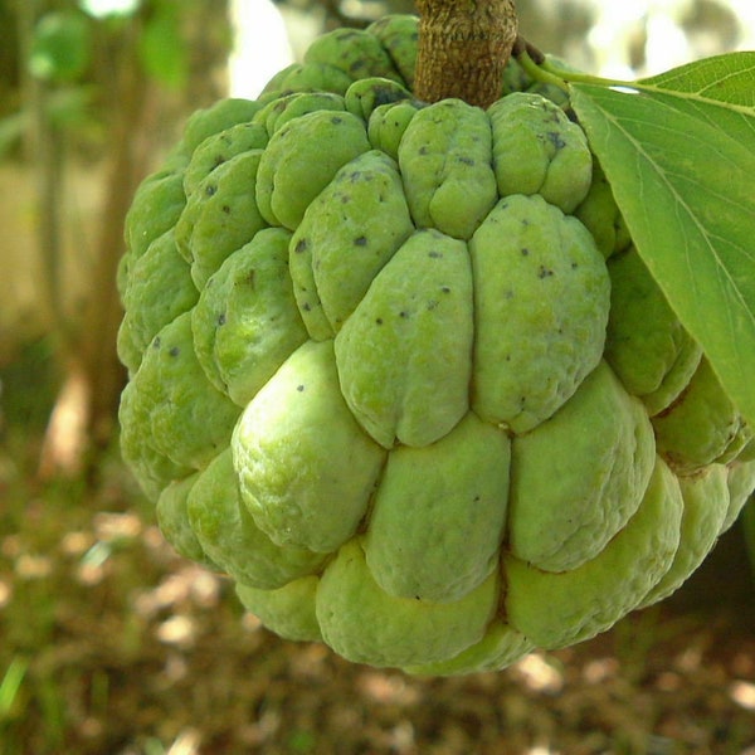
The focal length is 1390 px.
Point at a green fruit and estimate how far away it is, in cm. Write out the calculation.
Location: (414, 368)
Opposite edges: (193, 116), (631, 609)
Size in pixels = sqrt((631 - 193)^2 + (609 - 116)^2) = 659 px
Real size ≈ 8.5 cm
Depth = focal length * real size / size in pixels = 1390 * 8.5 / 659 = 17.9 cm
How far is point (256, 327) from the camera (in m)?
0.181
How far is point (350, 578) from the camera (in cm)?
18.5
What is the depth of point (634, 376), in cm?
17.8
